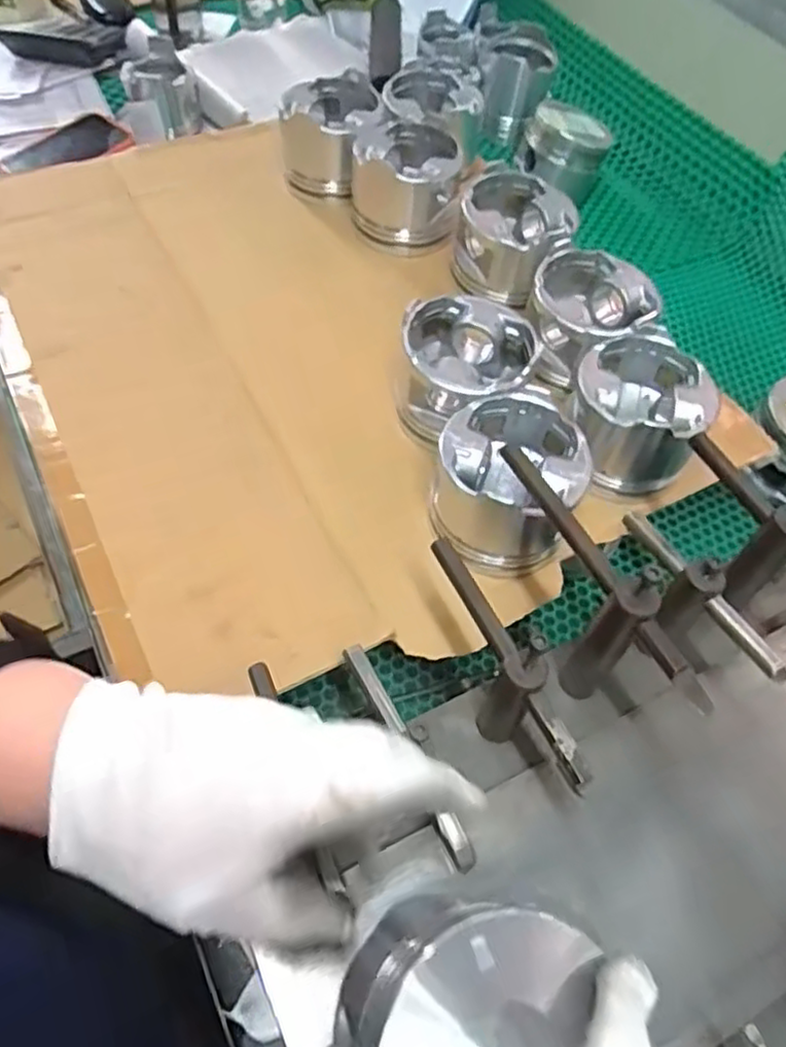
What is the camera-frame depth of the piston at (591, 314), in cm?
60.1
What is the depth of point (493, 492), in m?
0.467
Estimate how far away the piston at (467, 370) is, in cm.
55.7
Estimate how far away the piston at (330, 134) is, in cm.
72.6
